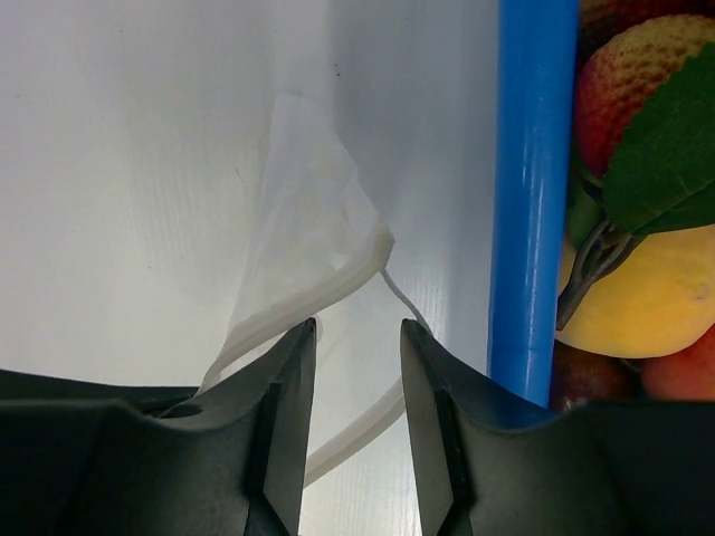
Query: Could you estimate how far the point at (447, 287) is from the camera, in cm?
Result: 25.0 cm, roughly.
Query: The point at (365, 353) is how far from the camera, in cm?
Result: Around 27.0 cm.
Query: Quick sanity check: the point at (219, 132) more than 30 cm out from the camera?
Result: no
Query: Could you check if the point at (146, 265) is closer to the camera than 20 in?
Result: yes
